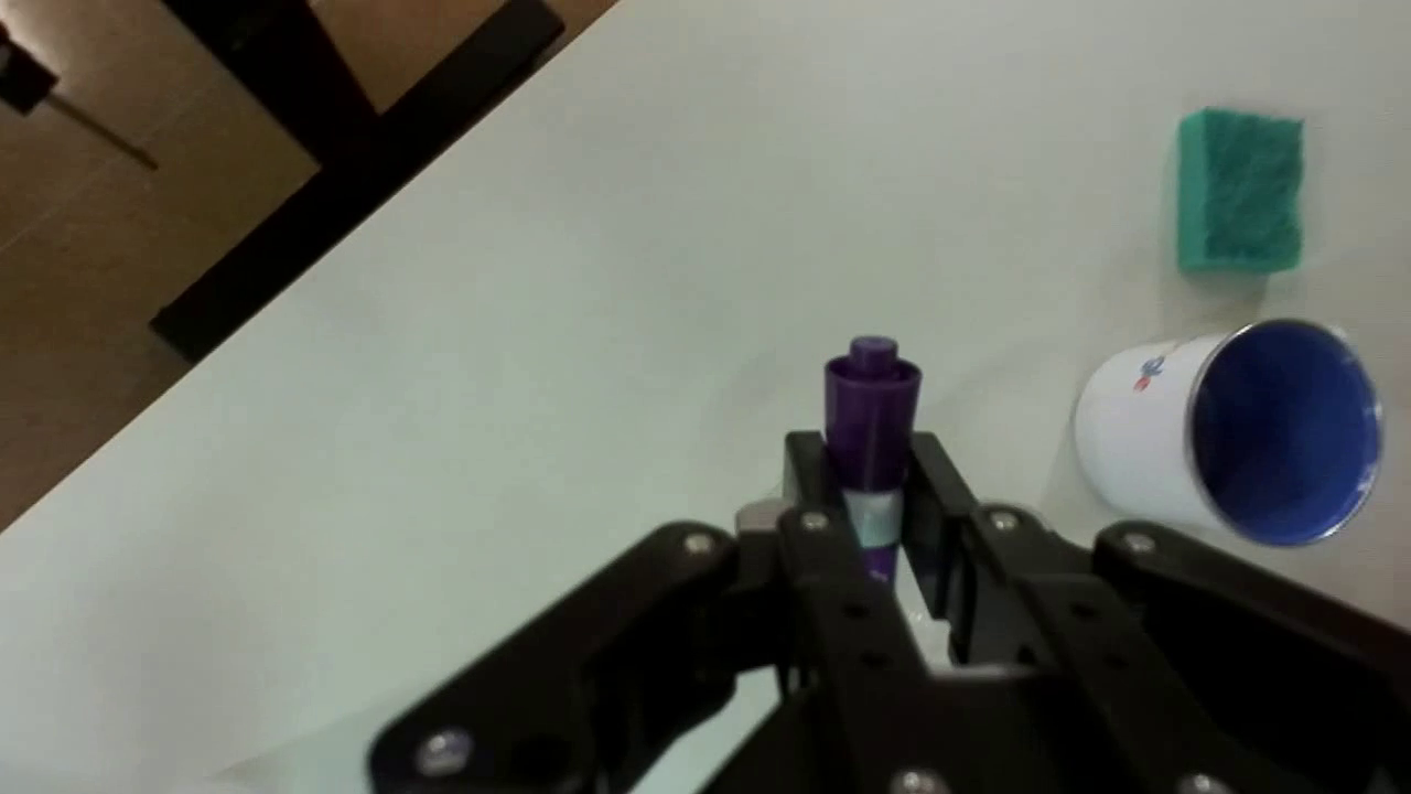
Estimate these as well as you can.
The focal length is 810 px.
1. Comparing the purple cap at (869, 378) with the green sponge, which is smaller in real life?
The purple cap
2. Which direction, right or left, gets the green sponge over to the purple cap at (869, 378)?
Left
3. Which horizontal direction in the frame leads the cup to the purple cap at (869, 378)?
Left
